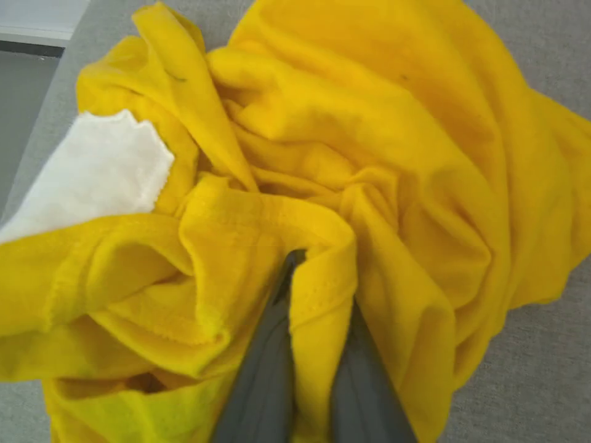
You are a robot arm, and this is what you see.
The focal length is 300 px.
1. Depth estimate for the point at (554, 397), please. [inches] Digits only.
5
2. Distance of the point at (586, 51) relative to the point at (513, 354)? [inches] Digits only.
7
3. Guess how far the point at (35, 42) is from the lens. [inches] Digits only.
29
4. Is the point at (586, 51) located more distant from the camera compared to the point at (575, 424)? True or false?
true
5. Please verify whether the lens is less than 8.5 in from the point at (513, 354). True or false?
true
